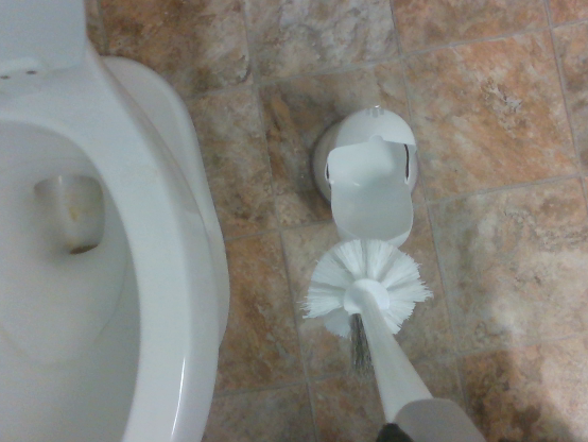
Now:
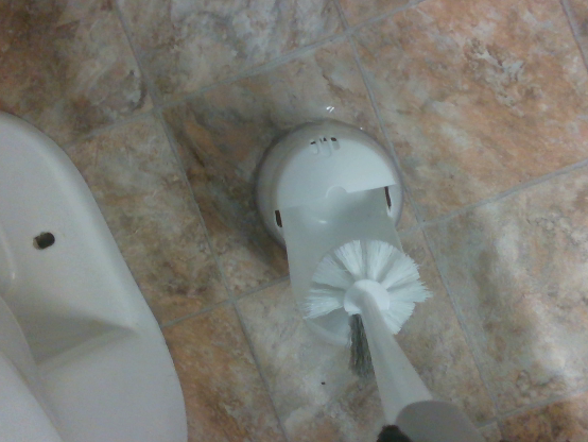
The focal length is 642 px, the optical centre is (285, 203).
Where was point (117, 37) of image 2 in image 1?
[238, 30]
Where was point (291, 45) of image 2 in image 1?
[359, 58]
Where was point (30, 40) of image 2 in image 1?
[178, 21]
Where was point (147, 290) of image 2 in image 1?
[220, 210]
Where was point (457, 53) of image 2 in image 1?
[476, 85]
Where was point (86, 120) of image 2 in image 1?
[205, 83]
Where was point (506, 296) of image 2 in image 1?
[480, 265]
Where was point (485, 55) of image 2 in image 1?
[495, 91]
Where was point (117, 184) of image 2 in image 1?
[216, 131]
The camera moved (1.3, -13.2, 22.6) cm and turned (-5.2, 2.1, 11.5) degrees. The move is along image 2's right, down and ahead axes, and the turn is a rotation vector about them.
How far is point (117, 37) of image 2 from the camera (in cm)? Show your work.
In image 1: (238, 30)
Lens distortion: small
With the camera's turn undone = (238, 30) rotated by (5.2, -2.1, -11.5) degrees = (172, -19)
Disparity in y = -19 - 37 = -56 px
Pixels from centre = -19 - 203 = -222 px
Depth = (focal length · move down - pixels from centre · move ahead) / disparity = (642 · (-13.2) - (-222) · 22.6) / (-56) = (-8474.4 - (-5017.2)) / (-56) = -3457.2 / (-56) = 61.7 cm
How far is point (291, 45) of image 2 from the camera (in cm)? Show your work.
In image 1: (359, 58)
Lens distortion: small
With the camera's turn undone = (359, 58) rotated by (5.2, -2.1, -11.5) degrees = (300, -14)
Disparity in y = -14 - 45 = -59 px
Pixels from centre = -14 - 203 = -217 px
Depth = (focal length · move down - pixels from centre · move ahead) / disparity = (642 · (-13.2) - (-217) · 22.6) / (-59) = (-8474.4 - (-4904.2)) / (-59) = -3570.2 / (-59) = 60.5 cm
